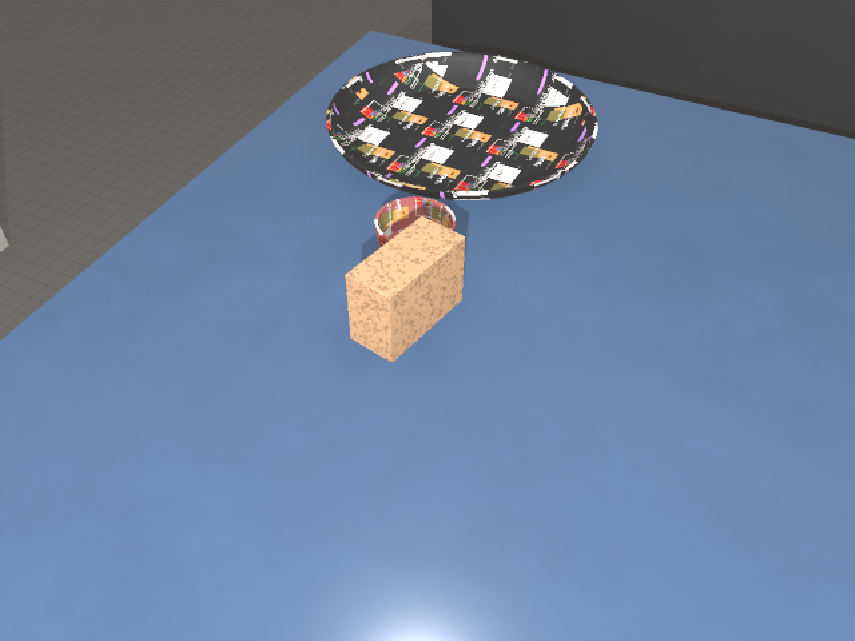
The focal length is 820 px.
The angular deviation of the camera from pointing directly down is 46°.
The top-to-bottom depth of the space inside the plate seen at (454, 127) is 24 millimeters.
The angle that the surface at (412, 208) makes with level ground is 83°.
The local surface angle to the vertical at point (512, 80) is 57°.
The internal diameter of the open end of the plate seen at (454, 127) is 237 millimeters.
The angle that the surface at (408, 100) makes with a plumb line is 88°.
